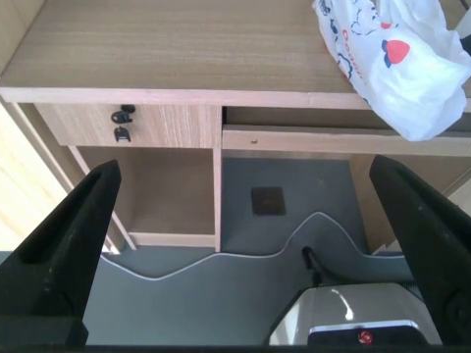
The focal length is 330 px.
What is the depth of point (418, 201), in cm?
10.0
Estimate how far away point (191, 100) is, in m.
0.455
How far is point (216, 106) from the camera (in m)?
0.485
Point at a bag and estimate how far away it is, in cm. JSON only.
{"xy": [406, 65], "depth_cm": 34.1}
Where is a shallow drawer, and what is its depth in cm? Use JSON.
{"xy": [167, 126], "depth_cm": 52.2}
